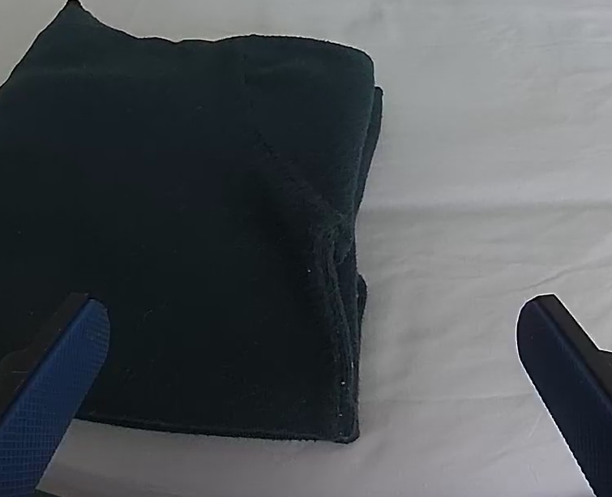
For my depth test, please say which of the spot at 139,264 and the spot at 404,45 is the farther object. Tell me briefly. Looks like the spot at 404,45.
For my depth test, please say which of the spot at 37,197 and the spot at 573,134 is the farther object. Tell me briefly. Looks like the spot at 573,134.
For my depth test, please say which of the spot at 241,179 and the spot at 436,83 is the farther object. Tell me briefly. Looks like the spot at 436,83.
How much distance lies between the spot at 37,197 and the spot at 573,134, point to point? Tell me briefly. Estimated: 0.332 m.
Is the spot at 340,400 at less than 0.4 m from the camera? Yes
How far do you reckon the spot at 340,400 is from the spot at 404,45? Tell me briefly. The distance is about 0.277 m.
